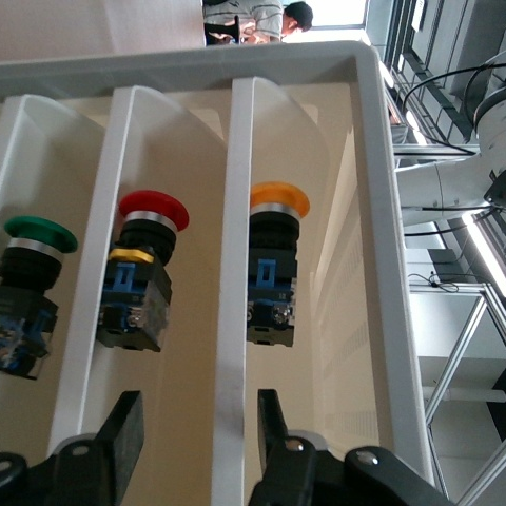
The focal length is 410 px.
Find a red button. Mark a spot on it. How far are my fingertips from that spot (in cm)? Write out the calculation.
Where the fingertips would meet: pixel (201, 412), depth ≈ 16.4 cm
Red button: pixel (153, 208), depth ≈ 21.5 cm
Ahead = object depth - fingertip depth = 21.5 - 16.4 = 5.1 cm
Right of the fingertips ≈ -2.8 cm
Down from the fingertips ≈ -8.8 cm
Distance = √(ahead² + right² + down²) = √(5.1² + (-2.8)² + (-8.8)²) = 10.5 cm
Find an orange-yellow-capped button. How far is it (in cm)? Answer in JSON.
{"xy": [278, 199], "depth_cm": 21.3}
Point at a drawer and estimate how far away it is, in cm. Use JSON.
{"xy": [350, 210], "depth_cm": 20.4}
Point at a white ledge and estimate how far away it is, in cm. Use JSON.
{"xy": [235, 316], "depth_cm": 17.0}
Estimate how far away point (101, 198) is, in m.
0.20
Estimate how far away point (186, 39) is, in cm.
104.0
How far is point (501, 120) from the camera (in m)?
0.57
